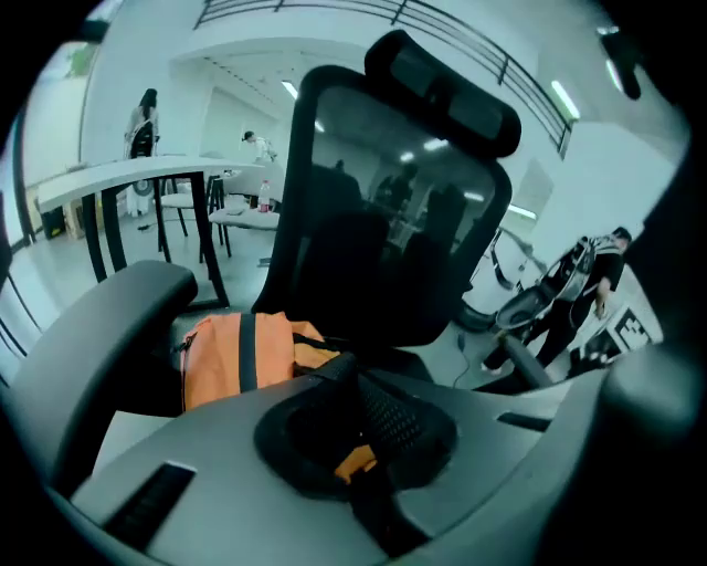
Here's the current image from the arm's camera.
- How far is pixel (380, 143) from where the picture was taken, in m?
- From the viewpoint of this photo, pixel (380, 143) is 0.237 m away.
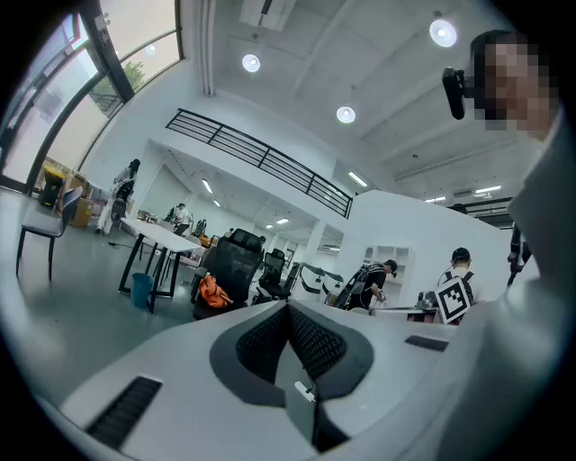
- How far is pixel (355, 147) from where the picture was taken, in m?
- From the viewpoint of this photo, pixel (355, 147) is 4.379 m away.
